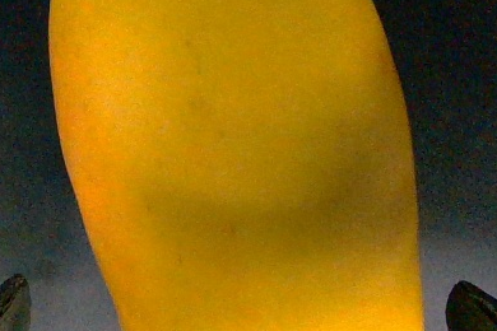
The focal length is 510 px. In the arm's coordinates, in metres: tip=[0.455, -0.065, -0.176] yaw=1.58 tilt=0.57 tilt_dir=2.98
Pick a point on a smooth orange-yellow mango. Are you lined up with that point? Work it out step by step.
Smooth orange-yellow mango: at (235, 190)
Going straight down, the gripper lands at: (236, 296)
Offset right in the image ≈ -0.007 m
Offset up in the image ≈ 0.020 m
Image right, in the arm's axes = (cos(yaw), sin(yaw)) = (cos(1.58), sin(1.58)) = (-0.009, 1.000)
Image up, in the arm's axes = (-sin(yaw), cos(yaw)) = (-1.000, -0.009)
Move = offset right · image right + offset up · image up = -0.007 · (-0.009, 1.000) + 0.020 · (-1.000, -0.009) = (-0.020, -0.007) m
New position = tip + move = (0.455, -0.065) + (-0.020, -0.007) = (0.435, -0.072) m
Length of the move = √((-0.020)² + (-0.007)²) = 0.021 m
Lined up (within 0.02 m)? 0.021 ≥ 0.02, so no
